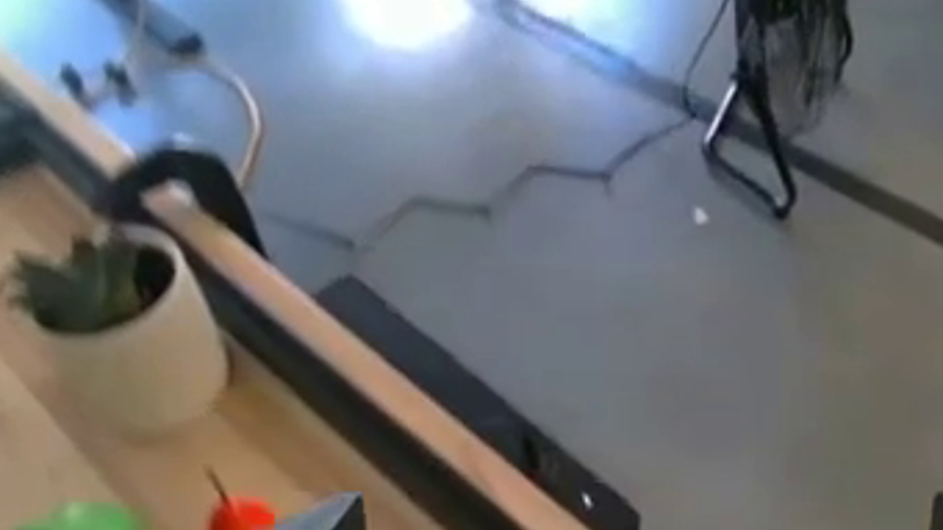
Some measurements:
- Any idea how wide the small potted plant is? I need it in centimeters. Leave out the unit.
= 7.0
- Please, the length of the small potted plant? I need it in centimeters. Leave out the unit.
= 9.9
- Estimate the real-world distance between the small white plant pot @ (140, 370) and the small potted plant @ (109, 298). I need it in centimeters. Leave out the unit.
= 3.6
